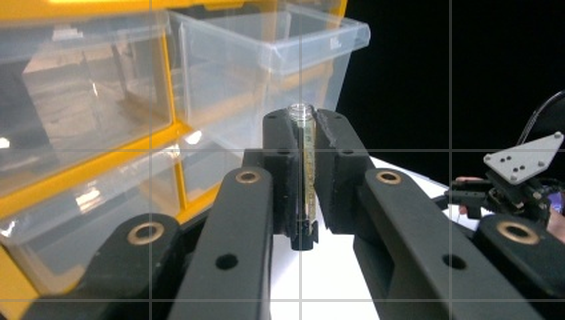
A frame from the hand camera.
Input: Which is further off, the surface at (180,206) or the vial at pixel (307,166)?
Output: surface at (180,206)
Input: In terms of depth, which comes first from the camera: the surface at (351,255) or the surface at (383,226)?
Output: surface at (383,226)
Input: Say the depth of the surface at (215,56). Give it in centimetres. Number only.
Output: 17.4
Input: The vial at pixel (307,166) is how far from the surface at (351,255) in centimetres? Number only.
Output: 34.6
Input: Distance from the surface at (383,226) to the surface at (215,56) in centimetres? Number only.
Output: 14.7
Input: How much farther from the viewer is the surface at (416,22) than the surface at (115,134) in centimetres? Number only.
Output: 70.1
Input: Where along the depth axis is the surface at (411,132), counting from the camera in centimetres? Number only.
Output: 103.6
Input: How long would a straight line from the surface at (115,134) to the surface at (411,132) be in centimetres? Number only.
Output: 102.5
